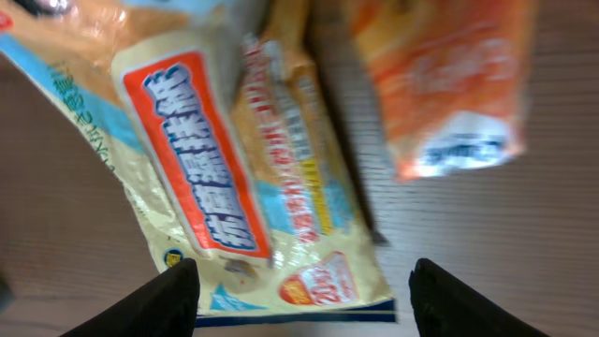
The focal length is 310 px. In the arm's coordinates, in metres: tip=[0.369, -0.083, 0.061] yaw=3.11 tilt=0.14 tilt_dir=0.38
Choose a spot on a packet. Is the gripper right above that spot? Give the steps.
Packet: at (217, 150)
Where the gripper would land: (309, 217)
Error right in the image ≈ -0.035 m
Error up in the image ≈ 0.026 m
Image right, in the arm's axes = (cos(yaw), sin(yaw)) = (cos(3.11), sin(3.11)) = (-1.000, 0.032)
Image up, in the arm's axes = (-sin(yaw), cos(yaw)) = (-0.032, -1.000)
Move = error right · image right + error up · image up = -0.035 · (-1.000, 0.032) + 0.026 · (-0.032, -1.000) = (0.034, -0.027) m
New position = tip + move = (0.369, -0.083) + (0.034, -0.027) = (0.403, -0.110) m
Distance to move = √(0.034² + (-0.027)²) = 0.043 m
Lined up (within 0.02 m)? 0.043 ≥ 0.02, so no
